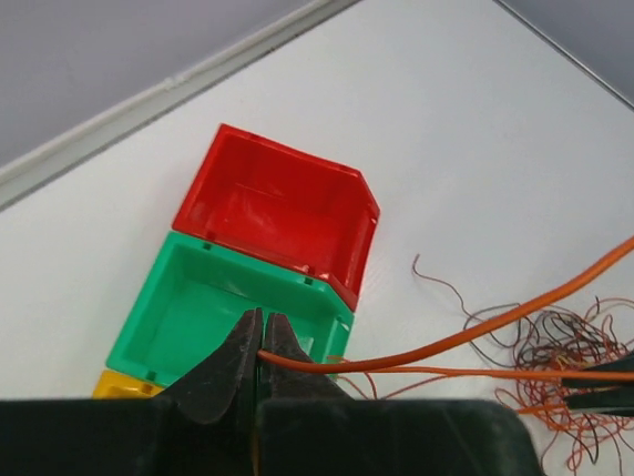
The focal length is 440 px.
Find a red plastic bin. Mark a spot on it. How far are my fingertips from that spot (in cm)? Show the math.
Where the fingertips would meet: at (265, 320), depth ≈ 14.9 cm
Red plastic bin: at (299, 211), depth ≈ 46.9 cm
Forward = object depth - fingertip depth = 46.9 - 14.9 = 32.0 cm
Right of the fingertips ≈ 2.5 cm
Down from the fingertips ≈ -8.2 cm
Distance = √(forward² + right² + down²) = √(32.0² + 2.5² + (-8.2)²) = 33.1 cm
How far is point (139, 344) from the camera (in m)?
0.35
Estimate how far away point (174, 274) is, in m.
0.38
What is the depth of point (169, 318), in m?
0.41
